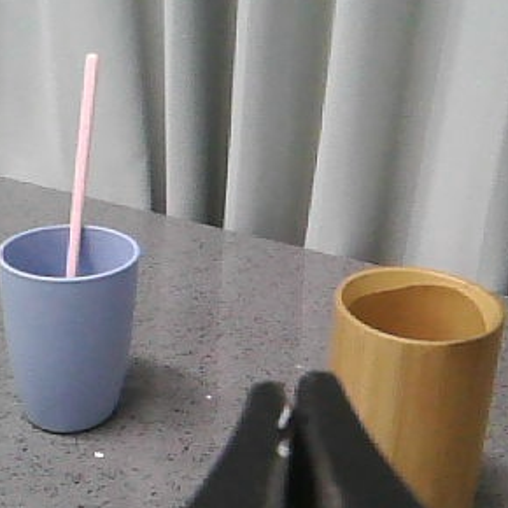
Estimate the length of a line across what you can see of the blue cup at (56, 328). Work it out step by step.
Actual size ≈ 6.7 cm
Endpoints: (6, 328), (130, 328)
Size in pixels = 130 − 6 = 124 px
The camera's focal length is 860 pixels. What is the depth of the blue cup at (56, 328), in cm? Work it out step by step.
Depth = focal length × actual size ÷ size in pixels = 860 × 6.7 ÷ 124 = 46.5 cm
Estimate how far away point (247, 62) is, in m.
0.77
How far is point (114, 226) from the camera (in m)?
0.81
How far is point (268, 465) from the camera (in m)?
0.09
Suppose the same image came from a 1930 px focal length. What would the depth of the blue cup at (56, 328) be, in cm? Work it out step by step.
Depth = focal length × actual size ÷ size in pixels = 1930 × 6.7 ÷ 124 = 104.3 cm
